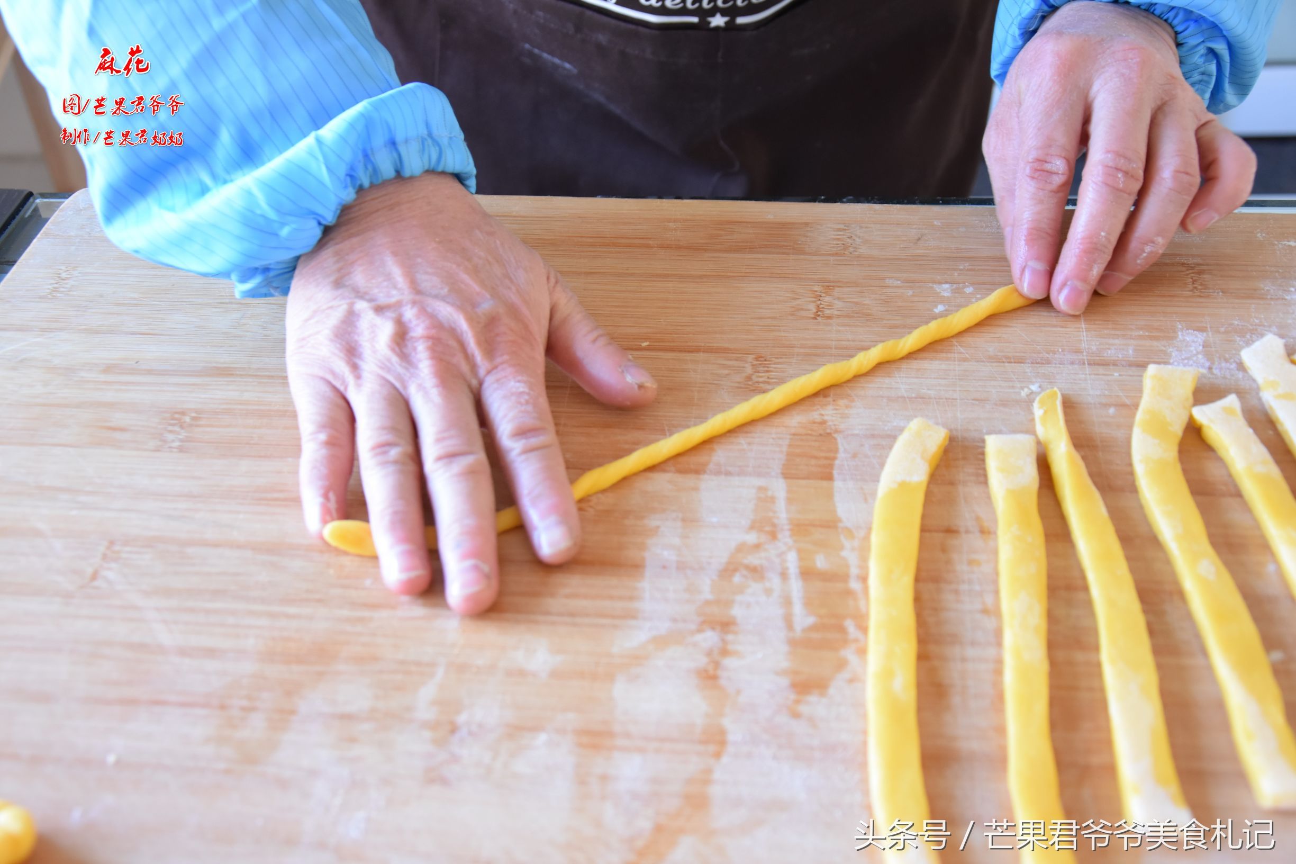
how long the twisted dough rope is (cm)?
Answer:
28.0 cm
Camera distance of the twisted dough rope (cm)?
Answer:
45.6 cm
